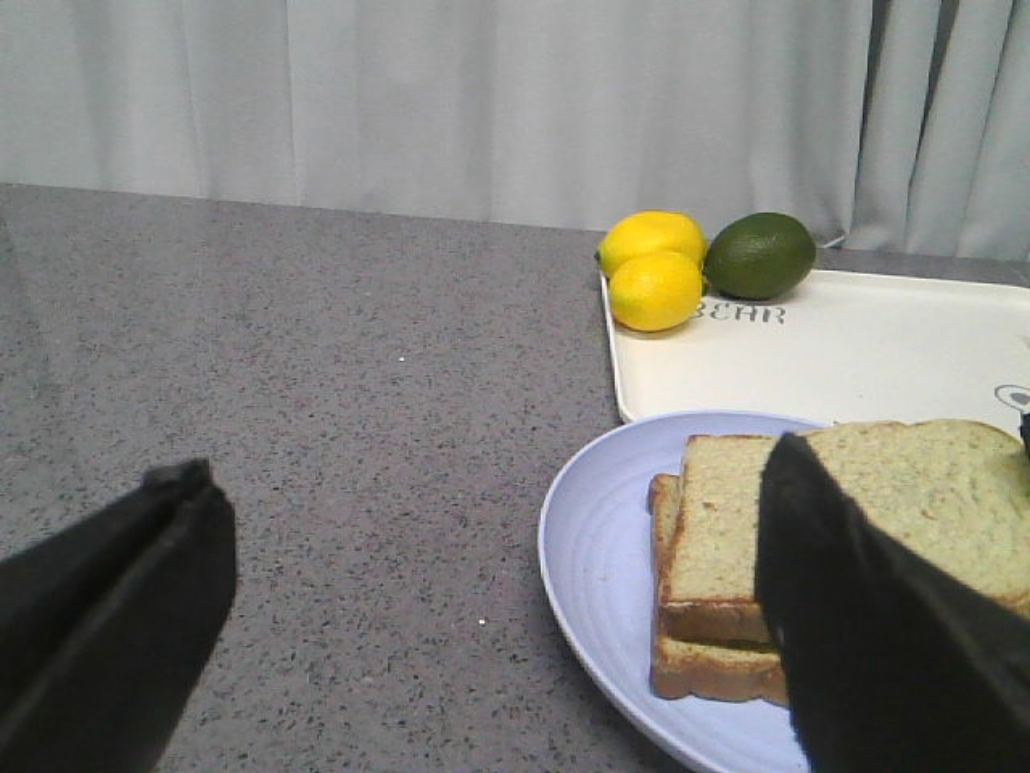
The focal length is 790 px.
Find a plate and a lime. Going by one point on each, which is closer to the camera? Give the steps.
Plate: at (596, 549), depth ≈ 36.3 cm
Lime: at (760, 256), depth ≈ 59.9 cm
Comparison: 36.3 < 59.9
Answer: plate
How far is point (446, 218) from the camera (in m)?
0.761
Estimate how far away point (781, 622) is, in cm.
9.7
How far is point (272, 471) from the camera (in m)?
0.408
